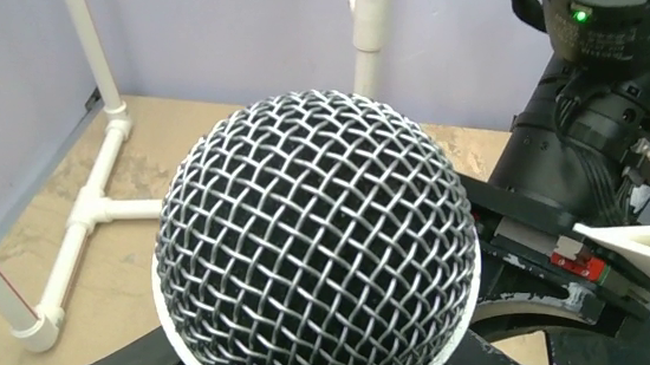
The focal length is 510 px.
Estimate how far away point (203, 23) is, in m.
0.812
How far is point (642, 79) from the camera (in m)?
0.204
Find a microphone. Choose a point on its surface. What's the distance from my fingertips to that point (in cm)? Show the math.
Where the fingertips would meet: pixel (329, 281), depth ≈ 14.8 cm
Microphone: pixel (318, 258), depth ≈ 6.7 cm
Ahead = object depth − fingertip depth = 6.7 − 14.8 = -8.1 cm
Right of the fingertips ≈ 0.3 cm
Down from the fingertips ≈ -1.6 cm
Distance = √(ahead² + right² + down²) = √((-8.1)² + 0.3² + (-1.6)²) = 8.3 cm
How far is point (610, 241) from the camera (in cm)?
17.4
